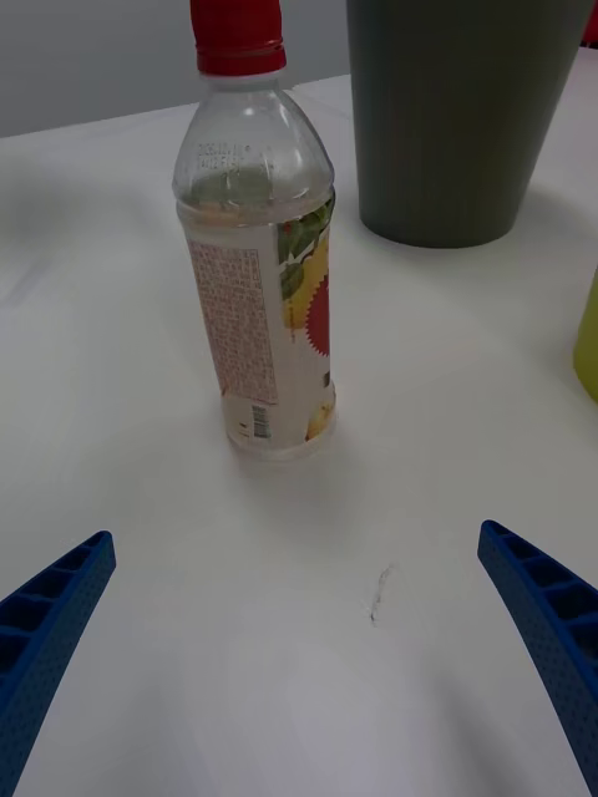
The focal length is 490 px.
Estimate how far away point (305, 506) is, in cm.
25.4
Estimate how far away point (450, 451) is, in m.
0.279
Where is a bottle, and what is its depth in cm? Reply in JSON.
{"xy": [254, 194], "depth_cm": 17.9}
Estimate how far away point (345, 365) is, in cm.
33.8
